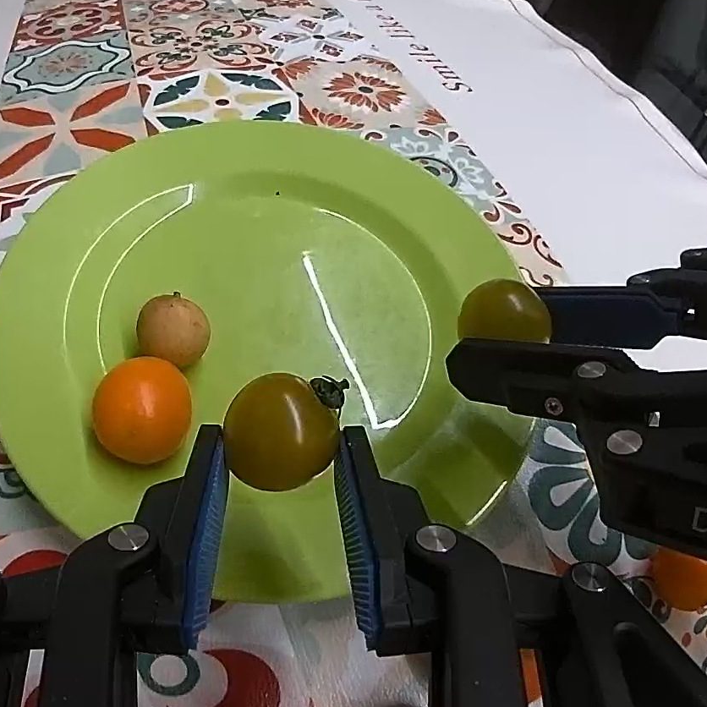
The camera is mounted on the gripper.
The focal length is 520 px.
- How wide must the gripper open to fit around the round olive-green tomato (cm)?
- 2.6 centimetres.
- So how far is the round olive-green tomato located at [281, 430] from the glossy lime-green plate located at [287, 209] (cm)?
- 15.1 centimetres.
